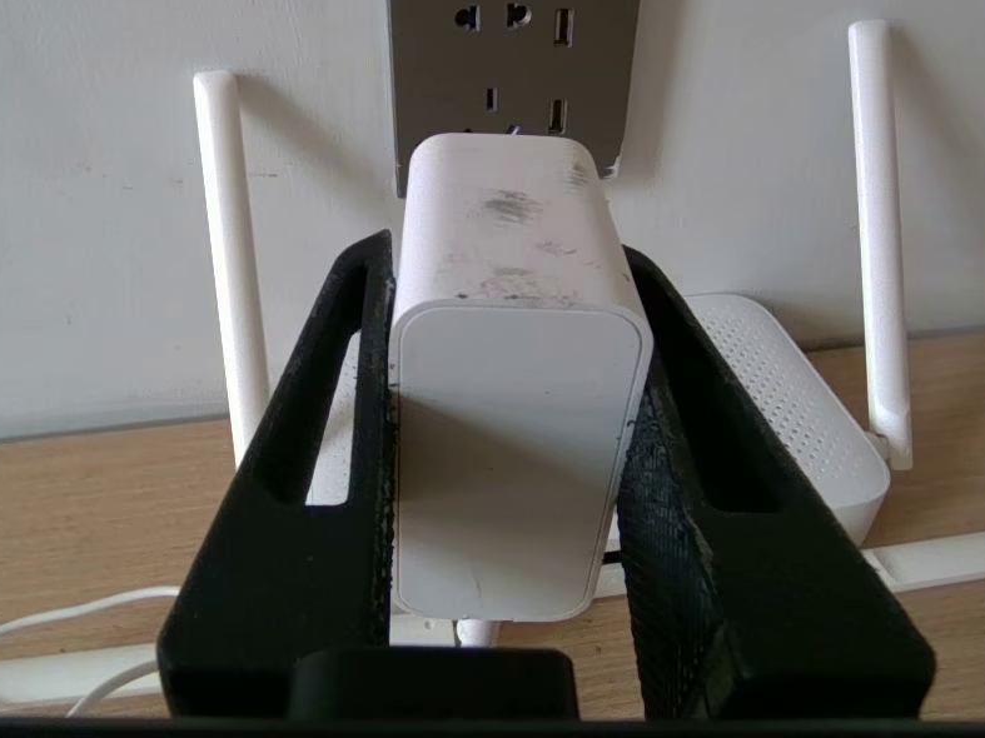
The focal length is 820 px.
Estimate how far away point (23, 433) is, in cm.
35.5
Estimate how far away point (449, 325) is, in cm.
9.0
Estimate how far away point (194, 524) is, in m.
0.320
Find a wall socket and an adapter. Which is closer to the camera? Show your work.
Wall socket: at (518, 51), depth ≈ 28.4 cm
Adapter: at (518, 388), depth ≈ 9.5 cm
Compare the depths: 9.5 < 28.4
Closer to the camera: adapter
